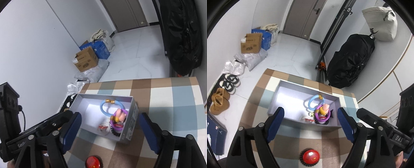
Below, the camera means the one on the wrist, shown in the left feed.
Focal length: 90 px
measured distance the grey open box seen at <132, 116> to the small table seen at <177, 101>: 12.3 centimeters
the small table seen at <177, 101> depth (from camera): 17.8 centimeters
measured depth of the grey open box seen at <132, 116>: 18.6 centimeters
depth at the point at <142, 159>: 13.6 centimeters
the black bag seen at <181, 28> depth beyond the point at <146, 120>: 11.1 centimeters
the point at <123, 148> observed depth: 17.5 centimeters
the point at <167, 81> distance to camera: 23.0 centimeters
